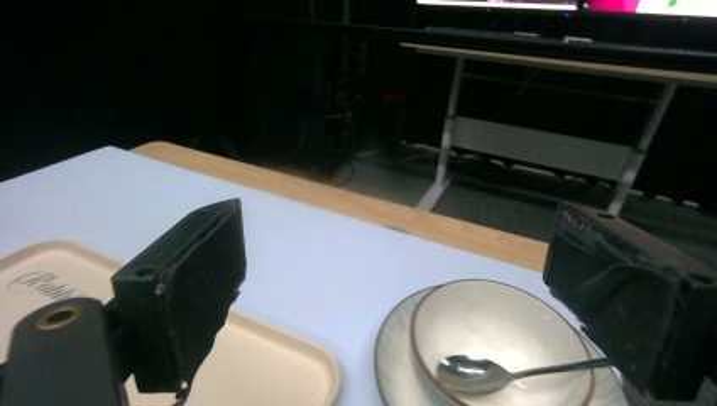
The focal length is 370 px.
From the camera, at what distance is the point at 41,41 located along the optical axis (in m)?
1.041

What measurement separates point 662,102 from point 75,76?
199.7cm

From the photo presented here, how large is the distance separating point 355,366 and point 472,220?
4.733 feet

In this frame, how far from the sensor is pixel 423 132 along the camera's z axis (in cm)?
221.4

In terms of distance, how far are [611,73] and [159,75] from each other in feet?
4.947

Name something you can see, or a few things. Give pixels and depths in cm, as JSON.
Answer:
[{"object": "bowl", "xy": [499, 325], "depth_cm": 28.0}, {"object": "spoon", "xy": [481, 373], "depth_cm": 25.5}]

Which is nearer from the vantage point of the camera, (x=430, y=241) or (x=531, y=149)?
(x=430, y=241)

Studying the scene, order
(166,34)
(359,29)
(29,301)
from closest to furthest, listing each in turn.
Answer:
(29,301) → (359,29) → (166,34)

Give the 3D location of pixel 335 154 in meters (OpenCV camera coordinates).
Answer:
(-0.121, -0.262, 2.022)

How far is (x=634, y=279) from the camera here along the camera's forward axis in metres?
0.066

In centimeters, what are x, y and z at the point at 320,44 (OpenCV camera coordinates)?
(-14.5, -61.2, 142.3)

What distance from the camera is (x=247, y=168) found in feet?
2.171

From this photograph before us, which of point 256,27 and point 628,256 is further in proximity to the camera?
point 256,27

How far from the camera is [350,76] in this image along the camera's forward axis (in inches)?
85.04

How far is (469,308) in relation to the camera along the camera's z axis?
0.290 metres

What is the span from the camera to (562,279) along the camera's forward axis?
8.5 cm

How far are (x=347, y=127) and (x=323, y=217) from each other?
1.674 m

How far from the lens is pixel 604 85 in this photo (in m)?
1.548
